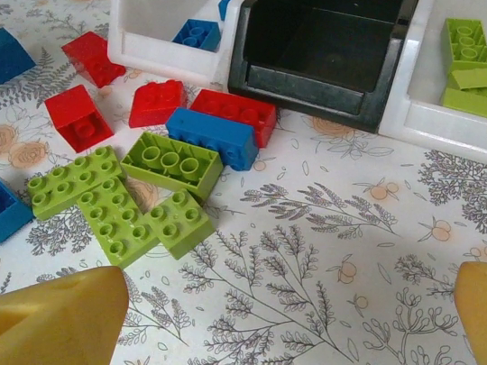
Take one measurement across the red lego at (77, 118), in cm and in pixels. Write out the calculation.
Actual span ≈ 3.2 cm
Opposite edges: (58, 131), (95, 107)
Span in the image = √((95 − 58)² + (131 − 107)²) = 44 px
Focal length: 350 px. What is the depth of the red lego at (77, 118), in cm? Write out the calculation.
Depth = focal length × actual span / span in the image = 350 × 3.2 / 44 = 25.5 cm
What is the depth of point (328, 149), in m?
0.275
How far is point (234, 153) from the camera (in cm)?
24.5
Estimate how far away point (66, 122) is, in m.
0.263
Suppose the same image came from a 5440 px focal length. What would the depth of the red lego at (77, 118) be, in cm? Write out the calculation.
Depth = focal length × actual span / span in the image = 5440 × 3.2 / 44 = 395.6 cm
